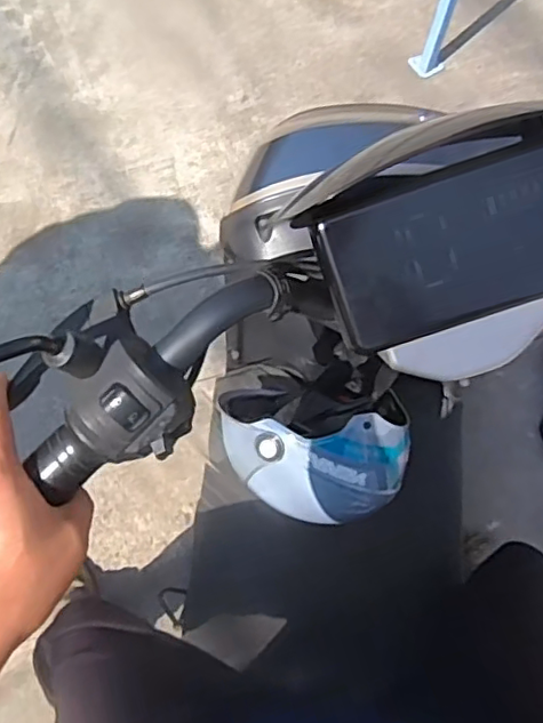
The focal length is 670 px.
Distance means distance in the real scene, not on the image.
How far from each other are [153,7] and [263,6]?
9.92 inches

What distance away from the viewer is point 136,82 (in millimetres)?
1418

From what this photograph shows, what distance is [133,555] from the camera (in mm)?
1206

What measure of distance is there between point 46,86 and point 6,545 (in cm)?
131.7

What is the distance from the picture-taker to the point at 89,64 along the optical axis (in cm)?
142.9

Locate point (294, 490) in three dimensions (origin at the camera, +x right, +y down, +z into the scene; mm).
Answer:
(26, 150, 820)

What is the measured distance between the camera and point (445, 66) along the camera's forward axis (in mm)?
1411

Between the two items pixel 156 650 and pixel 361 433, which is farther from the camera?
pixel 361 433

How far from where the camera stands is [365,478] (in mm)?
821

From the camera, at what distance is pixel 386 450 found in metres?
0.83

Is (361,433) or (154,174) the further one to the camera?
(154,174)

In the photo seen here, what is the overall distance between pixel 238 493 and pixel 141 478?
1.131 feet

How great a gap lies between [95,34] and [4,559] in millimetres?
1415

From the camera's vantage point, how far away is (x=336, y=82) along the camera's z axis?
141.8cm

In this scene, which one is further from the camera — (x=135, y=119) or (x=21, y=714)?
(x=135, y=119)

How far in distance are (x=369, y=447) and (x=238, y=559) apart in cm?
29.3

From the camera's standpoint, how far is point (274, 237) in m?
0.51

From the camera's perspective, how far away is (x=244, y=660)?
90.6cm

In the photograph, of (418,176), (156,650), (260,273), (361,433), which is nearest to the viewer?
(260,273)

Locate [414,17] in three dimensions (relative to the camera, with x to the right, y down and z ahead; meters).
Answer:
(0.331, -0.796, 1.464)

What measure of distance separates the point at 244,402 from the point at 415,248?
0.61 metres

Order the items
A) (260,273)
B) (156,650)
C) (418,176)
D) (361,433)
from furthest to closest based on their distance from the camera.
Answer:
(361,433)
(156,650)
(418,176)
(260,273)

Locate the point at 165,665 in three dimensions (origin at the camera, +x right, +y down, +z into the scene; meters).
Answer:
(-0.100, 0.279, 0.657)
